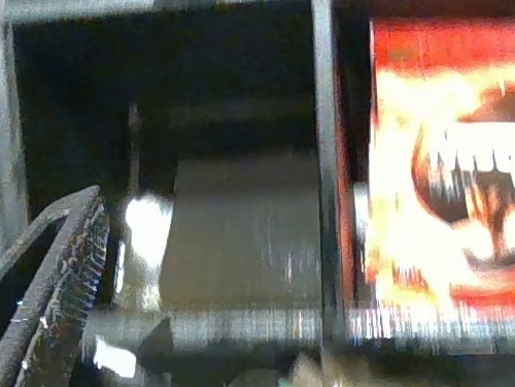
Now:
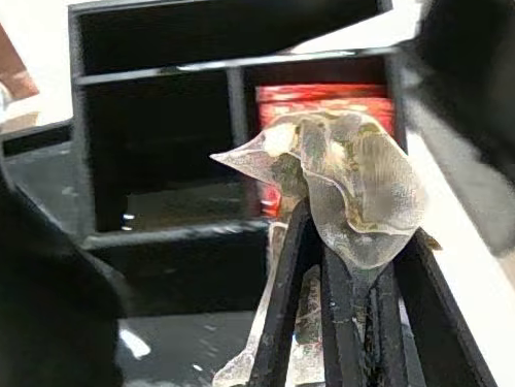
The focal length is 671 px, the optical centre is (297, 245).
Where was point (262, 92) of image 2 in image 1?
[381, 36]
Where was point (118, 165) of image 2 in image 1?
[100, 160]
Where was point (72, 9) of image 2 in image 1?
out of view
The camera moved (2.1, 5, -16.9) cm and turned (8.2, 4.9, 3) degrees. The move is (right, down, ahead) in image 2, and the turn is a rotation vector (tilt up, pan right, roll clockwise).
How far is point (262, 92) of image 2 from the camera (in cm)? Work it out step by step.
In image 1: (381, 36)
Lens distortion: small
Without the rotation = (381, 36) rotated by (-8.2, -4.9, -3) degrees = (313, 136)
Parallax in x = 313 - 262 = 51 px
Pixels from centre = 313 - 297 = 16 px
Depth = (focal length * move right - pixels from centre * move ahead) / parallax = (671 * 2.1 - 16 * (-16.9)) / 51 = (1409.1 - (-270.4)) / 51 = 1679.5 / 51 = 32.9 cm
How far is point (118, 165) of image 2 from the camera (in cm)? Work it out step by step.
In image 1: (100, 160)
Lens distortion: small
Without the rotation = (100, 160) rotated by (-8.2, -4.9, -3) degrees = (36, 268)
Parallax in y = 268 - 165 = 103 px
Pixels from centre = 268 - 245 = 23 px
Depth = (focal length * move down - pixels from centre * move ahead) / parallax = (671 * 5 - 23 * (-16.9)) / 103 = (3355 - (-388.7)) / 103 = 3743.7 / 103 = 36.3 cm
